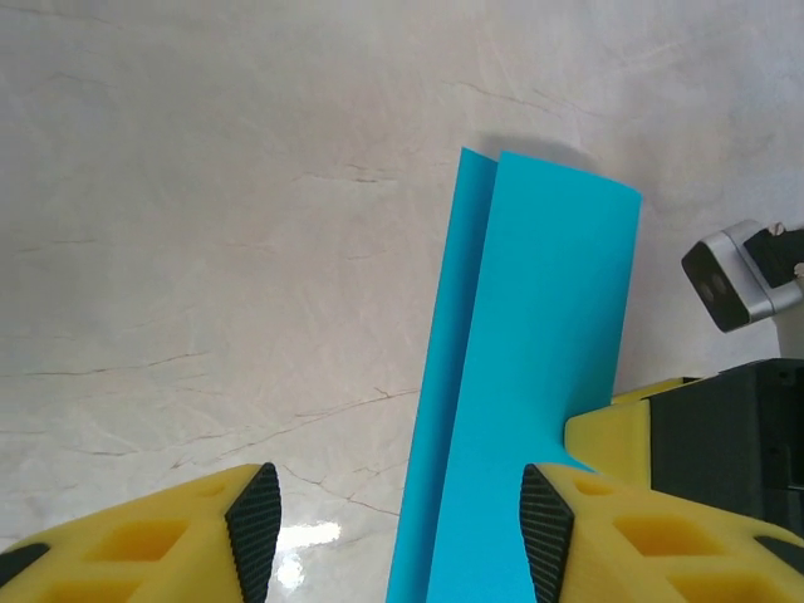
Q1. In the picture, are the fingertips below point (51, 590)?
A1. No.

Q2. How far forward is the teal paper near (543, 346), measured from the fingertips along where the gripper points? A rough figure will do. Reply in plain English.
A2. Close to 5 in.

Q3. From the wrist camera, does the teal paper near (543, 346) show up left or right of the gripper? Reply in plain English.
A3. Confirmed: right.

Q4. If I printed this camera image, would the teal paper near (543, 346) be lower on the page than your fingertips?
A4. No.

